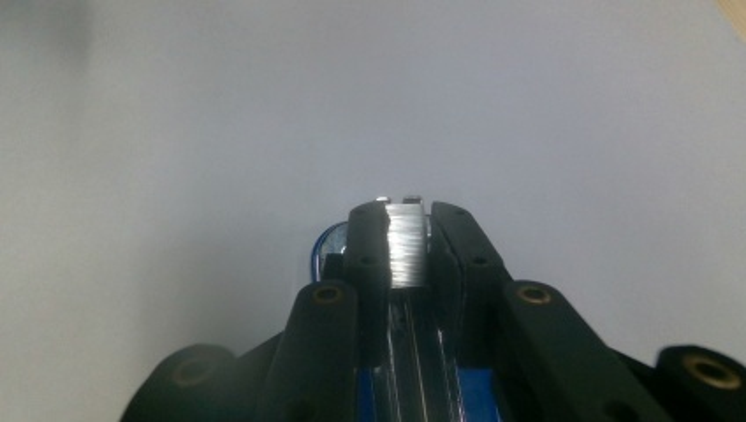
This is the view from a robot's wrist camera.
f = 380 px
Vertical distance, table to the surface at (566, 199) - 0 mm.
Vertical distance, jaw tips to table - 38 mm.
